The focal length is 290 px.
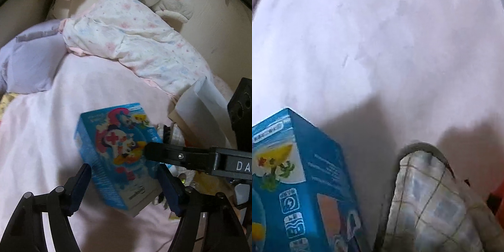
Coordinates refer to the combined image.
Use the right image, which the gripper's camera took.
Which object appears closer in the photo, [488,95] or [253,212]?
[253,212]

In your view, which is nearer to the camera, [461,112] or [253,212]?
[253,212]

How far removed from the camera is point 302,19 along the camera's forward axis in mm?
236

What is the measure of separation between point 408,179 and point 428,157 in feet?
0.037

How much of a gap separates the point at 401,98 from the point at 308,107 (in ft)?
0.221

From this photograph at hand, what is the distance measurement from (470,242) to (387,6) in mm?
168

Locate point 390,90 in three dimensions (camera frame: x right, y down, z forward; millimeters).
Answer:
(8, -22, 179)

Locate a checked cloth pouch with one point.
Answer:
(443, 219)

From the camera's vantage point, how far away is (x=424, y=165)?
105 millimetres

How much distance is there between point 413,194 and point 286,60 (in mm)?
169

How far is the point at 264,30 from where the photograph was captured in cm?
26.0

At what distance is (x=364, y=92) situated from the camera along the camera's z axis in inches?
7.29

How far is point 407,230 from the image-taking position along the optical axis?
10.2cm

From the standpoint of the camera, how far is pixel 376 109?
0.178 metres

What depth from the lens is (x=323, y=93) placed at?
19.7 cm

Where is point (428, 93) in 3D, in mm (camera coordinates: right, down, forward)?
(30, -20, 170)

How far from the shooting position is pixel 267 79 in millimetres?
228

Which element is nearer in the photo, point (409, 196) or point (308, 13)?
point (409, 196)
